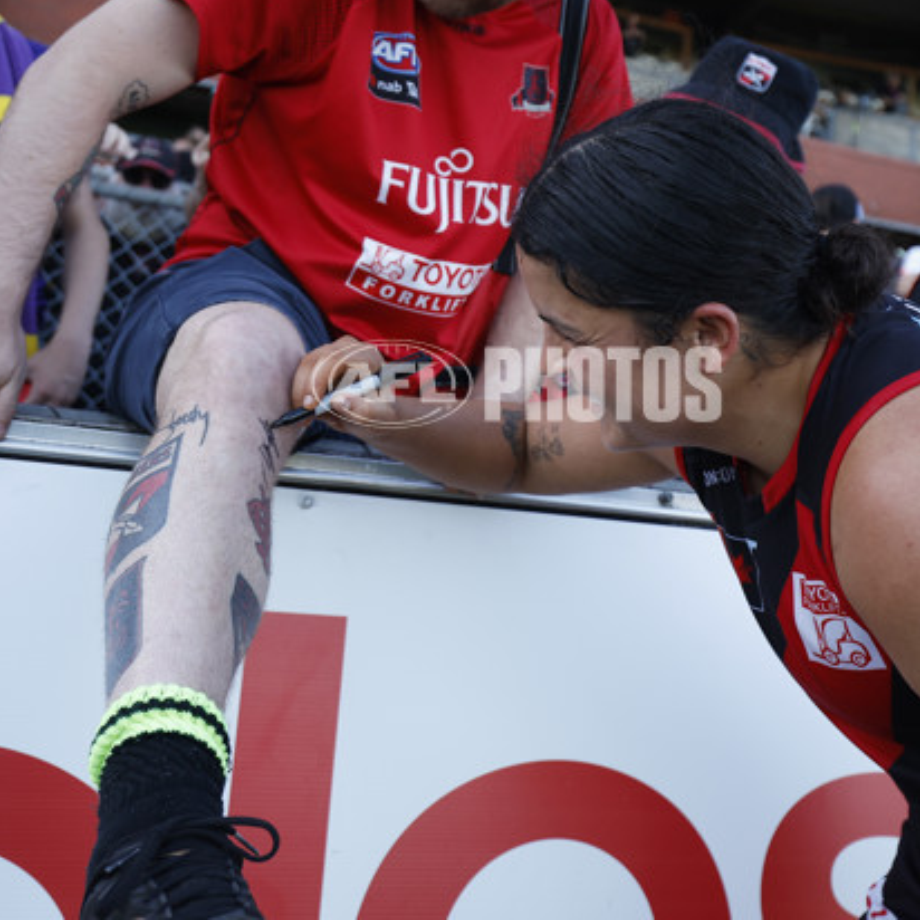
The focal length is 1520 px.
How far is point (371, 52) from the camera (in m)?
1.61
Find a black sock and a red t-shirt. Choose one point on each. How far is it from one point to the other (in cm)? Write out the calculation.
Black sock: pixel (157, 784), depth ≈ 117.1 cm
Red t-shirt: pixel (369, 112), depth ≈ 159.1 cm
Difference in the image plane ≈ 60.6 cm
Depth difference = 159.1 − 117.1 = 42.0 cm
Straight-line distance = √(difference in the image plane² + depth difference²) = √(60.6² + 42.0²) = 73.7 cm
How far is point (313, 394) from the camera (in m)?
1.43
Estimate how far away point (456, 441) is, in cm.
154.3
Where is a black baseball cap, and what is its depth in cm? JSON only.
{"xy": [755, 90], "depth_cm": 219.4}
